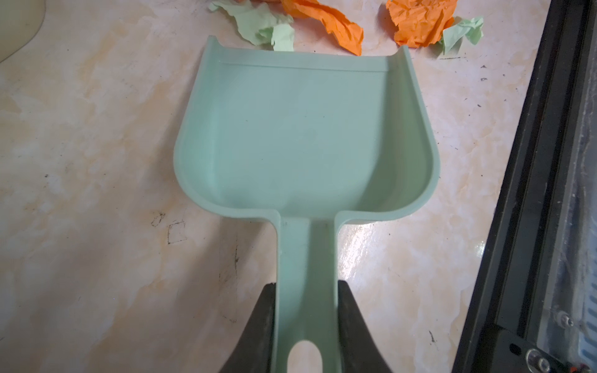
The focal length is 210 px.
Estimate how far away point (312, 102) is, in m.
0.148
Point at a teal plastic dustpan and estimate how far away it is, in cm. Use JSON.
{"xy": [305, 148], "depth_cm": 13.9}
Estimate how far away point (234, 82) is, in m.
0.152
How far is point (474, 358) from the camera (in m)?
0.164
